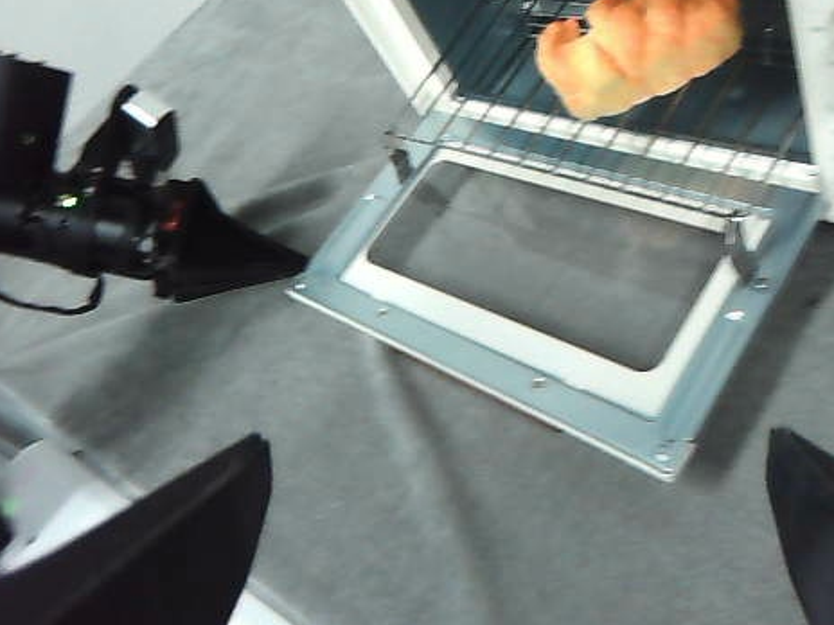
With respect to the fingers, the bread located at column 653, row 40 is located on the right.
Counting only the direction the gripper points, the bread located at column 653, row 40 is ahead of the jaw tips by 31.3 centimeters.
